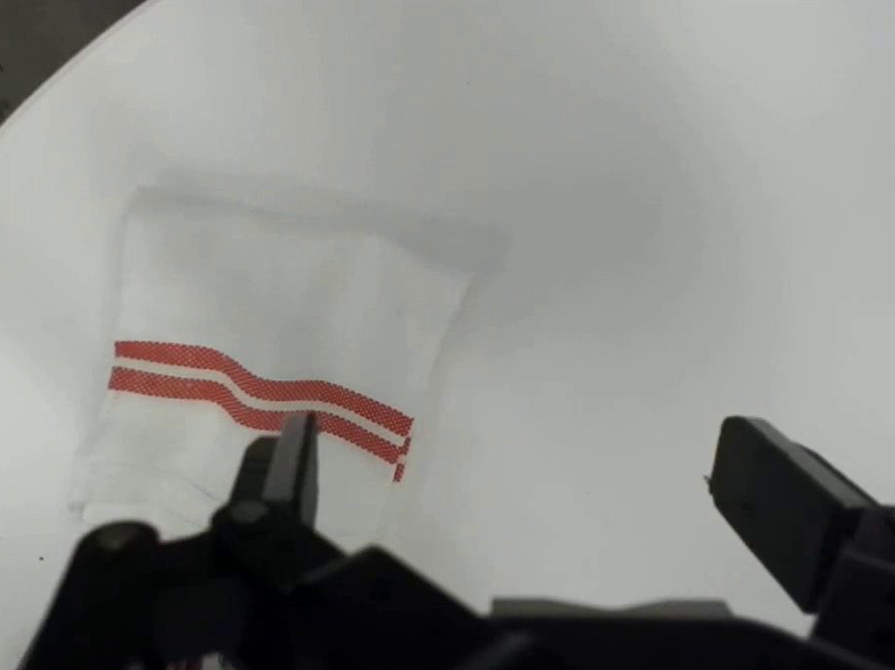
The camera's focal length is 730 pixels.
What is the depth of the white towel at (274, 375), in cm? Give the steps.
Physical size: about 14.2 cm
Edges: (114, 344), (419, 403)
Apparent size = sqrt((419 - 114)^2 + (403 - 344)^2) = 311 px
Depth = focal length * physical size / apparent size = 730 * 14.2 / 311 = 33.3 cm
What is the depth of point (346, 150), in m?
0.303
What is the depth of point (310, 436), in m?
0.143
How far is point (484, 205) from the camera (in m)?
0.313
